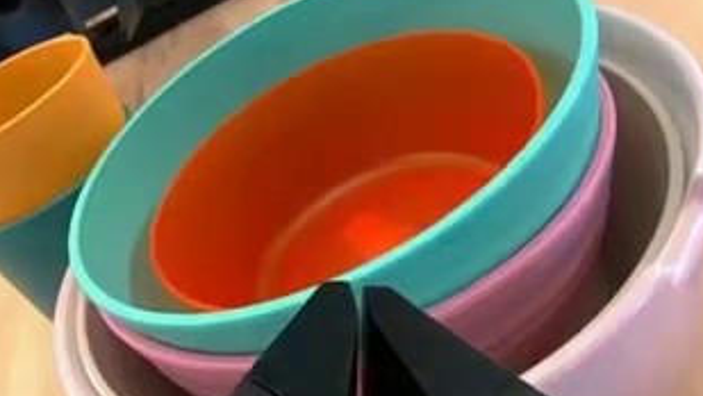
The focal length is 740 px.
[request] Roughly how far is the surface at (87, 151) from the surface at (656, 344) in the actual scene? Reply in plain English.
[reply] As the crow flies, the surface at (87, 151) to the surface at (656, 344) is 18.1 cm.
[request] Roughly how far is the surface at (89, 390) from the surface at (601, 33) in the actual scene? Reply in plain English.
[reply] As the crow flies, the surface at (89, 390) to the surface at (601, 33) is 16.7 cm.
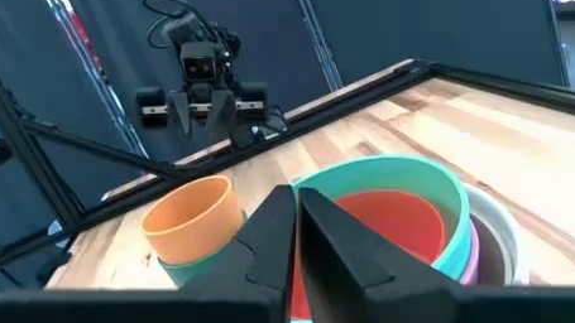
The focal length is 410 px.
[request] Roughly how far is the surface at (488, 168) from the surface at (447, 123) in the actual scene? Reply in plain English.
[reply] As the crow flies, the surface at (488, 168) to the surface at (447, 123) is 14.3 cm.
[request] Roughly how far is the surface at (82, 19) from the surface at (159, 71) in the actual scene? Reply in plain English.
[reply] As the crow flies, the surface at (82, 19) to the surface at (159, 71) is 34.1 cm.
